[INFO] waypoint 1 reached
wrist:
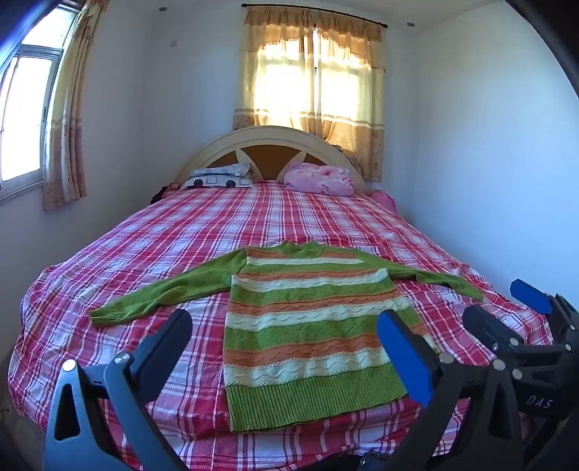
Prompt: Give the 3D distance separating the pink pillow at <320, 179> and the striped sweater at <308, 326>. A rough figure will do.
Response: about 1.4 metres

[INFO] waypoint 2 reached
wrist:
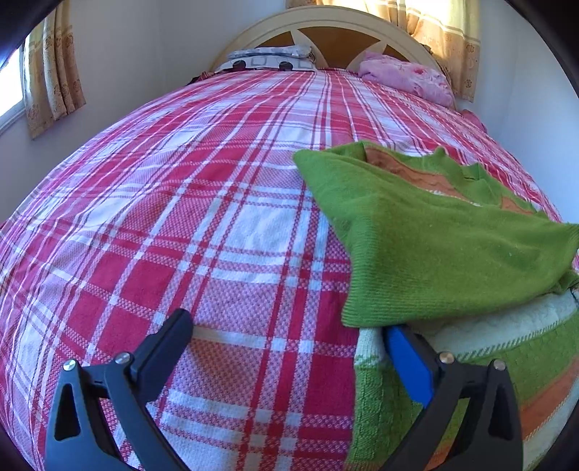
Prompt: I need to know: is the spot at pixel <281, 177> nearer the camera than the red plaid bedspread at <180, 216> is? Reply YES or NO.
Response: NO

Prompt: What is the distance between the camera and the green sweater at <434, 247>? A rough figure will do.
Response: about 0.1 metres

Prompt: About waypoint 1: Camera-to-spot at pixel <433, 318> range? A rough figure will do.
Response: about 0.4 metres

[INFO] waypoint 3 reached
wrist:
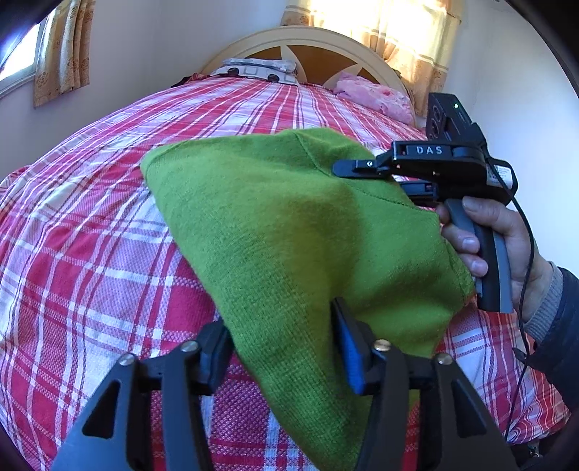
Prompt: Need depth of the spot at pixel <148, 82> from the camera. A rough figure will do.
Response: about 1.2 metres

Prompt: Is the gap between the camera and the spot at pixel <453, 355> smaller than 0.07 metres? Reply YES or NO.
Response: NO

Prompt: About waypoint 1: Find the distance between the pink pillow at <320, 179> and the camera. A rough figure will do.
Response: about 1.6 metres

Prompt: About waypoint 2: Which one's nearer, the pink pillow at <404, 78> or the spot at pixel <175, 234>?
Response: the spot at pixel <175, 234>

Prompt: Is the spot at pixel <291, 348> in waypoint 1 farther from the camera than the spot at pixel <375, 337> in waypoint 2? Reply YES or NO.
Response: YES

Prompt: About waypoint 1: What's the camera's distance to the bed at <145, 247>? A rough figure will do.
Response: about 0.7 metres

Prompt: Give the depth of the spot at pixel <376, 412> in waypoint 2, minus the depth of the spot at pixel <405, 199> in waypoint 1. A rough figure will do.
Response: -2.1 metres

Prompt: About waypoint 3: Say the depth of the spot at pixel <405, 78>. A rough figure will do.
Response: about 1.2 metres

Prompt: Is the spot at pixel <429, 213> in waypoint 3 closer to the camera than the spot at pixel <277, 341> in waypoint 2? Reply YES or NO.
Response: NO

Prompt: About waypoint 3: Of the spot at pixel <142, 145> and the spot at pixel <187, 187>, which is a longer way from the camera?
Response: the spot at pixel <142, 145>

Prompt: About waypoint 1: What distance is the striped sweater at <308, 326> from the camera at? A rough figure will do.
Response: about 0.4 metres

